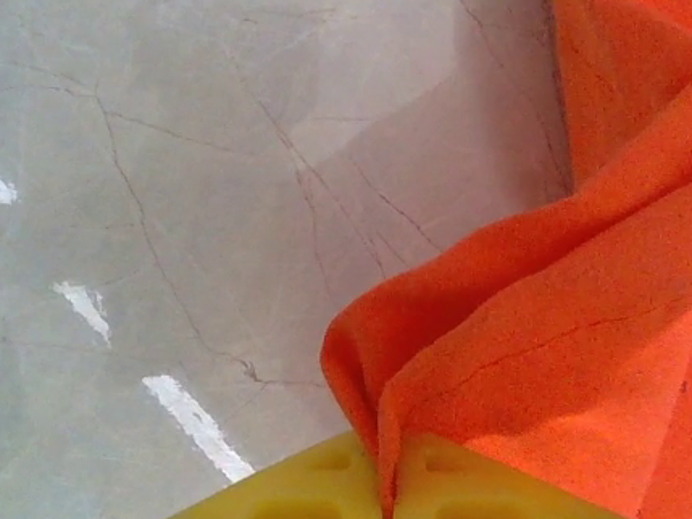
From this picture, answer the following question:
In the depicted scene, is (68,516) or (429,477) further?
(68,516)

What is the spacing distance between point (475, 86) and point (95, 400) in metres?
0.093

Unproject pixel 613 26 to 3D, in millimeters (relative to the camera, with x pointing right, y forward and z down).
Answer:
(47, 107, -41)

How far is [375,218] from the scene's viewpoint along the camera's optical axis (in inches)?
4.79

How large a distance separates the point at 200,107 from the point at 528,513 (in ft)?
0.269

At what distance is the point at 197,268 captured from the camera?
119 millimetres

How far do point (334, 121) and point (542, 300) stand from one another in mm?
49

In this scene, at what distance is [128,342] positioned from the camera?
0.395ft

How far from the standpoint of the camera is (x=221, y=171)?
4.50 inches

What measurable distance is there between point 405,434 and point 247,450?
0.171ft

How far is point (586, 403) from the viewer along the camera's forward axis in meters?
0.108

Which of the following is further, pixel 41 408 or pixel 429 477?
pixel 41 408

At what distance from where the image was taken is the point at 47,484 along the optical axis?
0.126 m

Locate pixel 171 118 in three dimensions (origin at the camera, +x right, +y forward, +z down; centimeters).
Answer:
(-3.0, 11.0, -2.5)

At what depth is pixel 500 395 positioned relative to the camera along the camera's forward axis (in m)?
0.100

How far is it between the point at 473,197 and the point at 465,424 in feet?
0.152

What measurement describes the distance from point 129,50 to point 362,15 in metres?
0.040

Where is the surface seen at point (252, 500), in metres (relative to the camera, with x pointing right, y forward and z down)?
(-0.010, 0.073, 0.027)

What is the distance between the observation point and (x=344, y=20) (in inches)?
4.35

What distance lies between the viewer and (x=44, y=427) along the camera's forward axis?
12.3 cm
